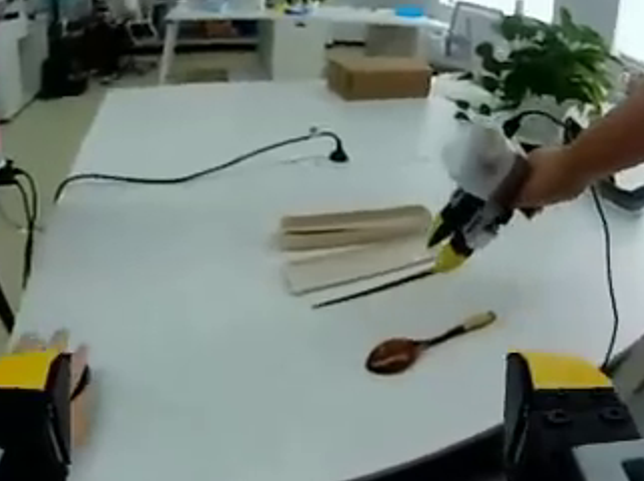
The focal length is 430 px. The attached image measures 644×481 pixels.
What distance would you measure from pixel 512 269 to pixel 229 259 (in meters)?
0.408

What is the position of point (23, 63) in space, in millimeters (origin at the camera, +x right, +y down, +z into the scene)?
(-2949, -1605, 3142)

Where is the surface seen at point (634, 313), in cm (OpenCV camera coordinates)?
(46.4, 13.3, 50.5)

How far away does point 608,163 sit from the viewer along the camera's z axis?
0.341 metres

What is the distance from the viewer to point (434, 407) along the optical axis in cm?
40.3

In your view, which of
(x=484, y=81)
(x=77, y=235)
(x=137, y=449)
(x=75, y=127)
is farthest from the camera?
(x=75, y=127)

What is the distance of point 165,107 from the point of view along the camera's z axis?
1035 millimetres

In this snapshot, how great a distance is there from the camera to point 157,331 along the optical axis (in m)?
0.453

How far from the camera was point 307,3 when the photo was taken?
3.410m

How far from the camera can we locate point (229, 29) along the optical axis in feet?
15.334

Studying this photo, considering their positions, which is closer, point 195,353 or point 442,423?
point 442,423

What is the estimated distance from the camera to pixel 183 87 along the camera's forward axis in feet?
3.881

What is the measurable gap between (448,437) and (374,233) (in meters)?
0.329

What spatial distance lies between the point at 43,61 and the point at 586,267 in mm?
4830

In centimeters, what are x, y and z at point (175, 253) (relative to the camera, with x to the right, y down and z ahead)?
(-20.2, 2.2, 56.7)

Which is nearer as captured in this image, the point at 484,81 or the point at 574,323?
the point at 574,323

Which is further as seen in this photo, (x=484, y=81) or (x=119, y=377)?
(x=484, y=81)

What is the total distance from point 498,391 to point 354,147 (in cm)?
62.2

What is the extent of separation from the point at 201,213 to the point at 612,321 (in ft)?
2.108

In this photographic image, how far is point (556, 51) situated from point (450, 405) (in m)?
0.996

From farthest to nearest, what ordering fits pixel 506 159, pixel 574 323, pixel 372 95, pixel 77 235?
pixel 372 95 > pixel 77 235 > pixel 574 323 > pixel 506 159

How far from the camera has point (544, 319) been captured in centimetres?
50.6

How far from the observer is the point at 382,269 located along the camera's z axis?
57.6 centimetres
